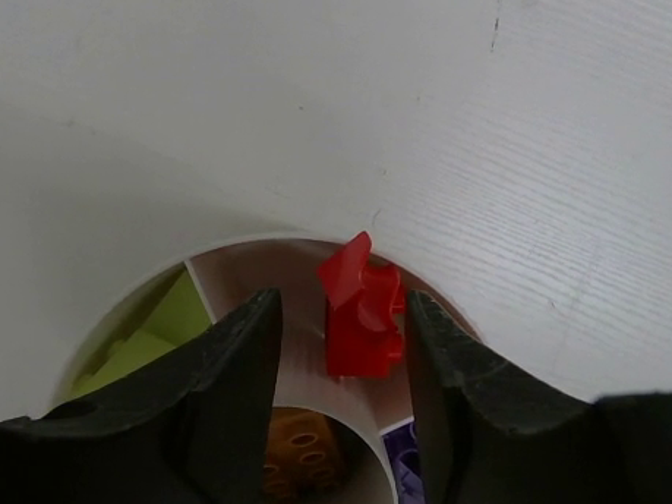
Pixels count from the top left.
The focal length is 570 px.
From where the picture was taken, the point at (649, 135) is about 27.0 cm away.
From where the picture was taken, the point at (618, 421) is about 3.5 cm away.
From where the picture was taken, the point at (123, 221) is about 26.4 cm away.
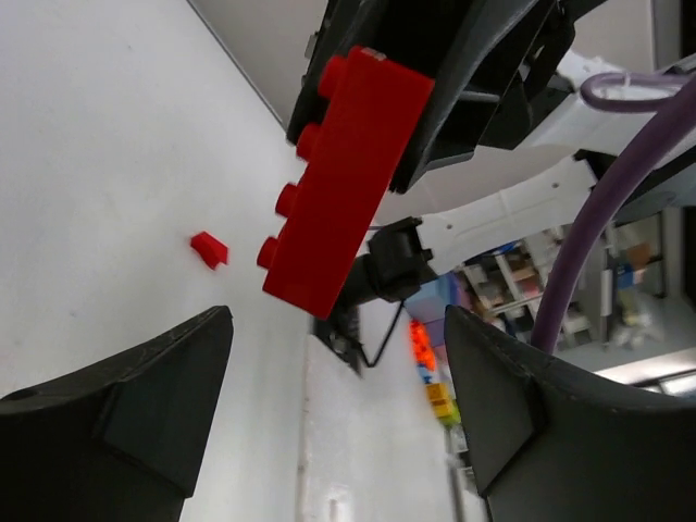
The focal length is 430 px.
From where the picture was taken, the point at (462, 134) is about 16.4 cm away.
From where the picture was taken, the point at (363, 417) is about 52.9 cm away.
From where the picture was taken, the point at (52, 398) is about 7.1 cm away.
